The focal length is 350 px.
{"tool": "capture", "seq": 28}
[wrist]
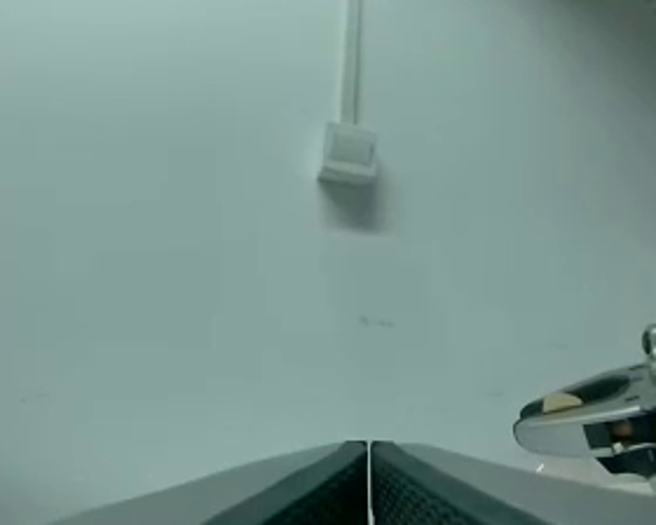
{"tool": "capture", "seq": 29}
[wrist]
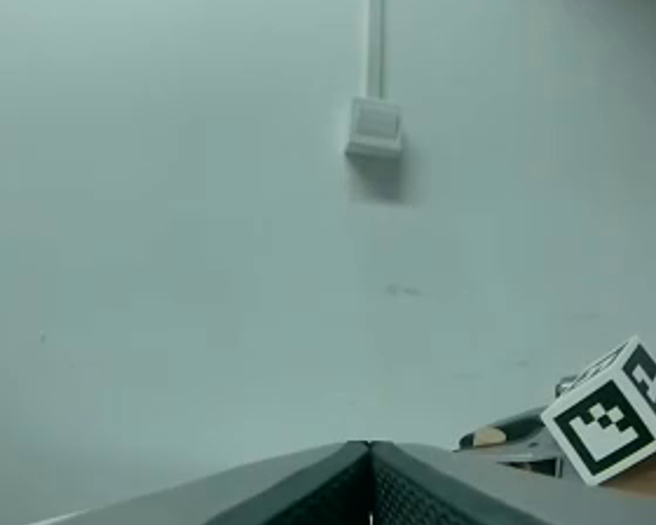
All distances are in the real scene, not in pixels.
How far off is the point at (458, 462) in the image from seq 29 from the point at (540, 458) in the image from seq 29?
Looks like 210 millimetres.
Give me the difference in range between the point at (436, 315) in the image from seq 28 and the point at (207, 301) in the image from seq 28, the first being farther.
The point at (436, 315) in the image from seq 28 is farther by 86 millimetres.
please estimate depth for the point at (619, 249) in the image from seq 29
It's about 661 millimetres away.
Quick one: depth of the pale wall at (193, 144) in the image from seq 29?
541 millimetres from the camera.
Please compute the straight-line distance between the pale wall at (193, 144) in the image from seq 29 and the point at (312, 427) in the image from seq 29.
It's about 499 millimetres.
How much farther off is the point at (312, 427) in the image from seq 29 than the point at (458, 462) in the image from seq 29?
The gap is 460 millimetres.
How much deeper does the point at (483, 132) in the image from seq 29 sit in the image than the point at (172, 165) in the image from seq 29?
Something like 82 millimetres.
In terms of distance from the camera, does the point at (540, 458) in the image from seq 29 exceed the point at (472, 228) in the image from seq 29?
no
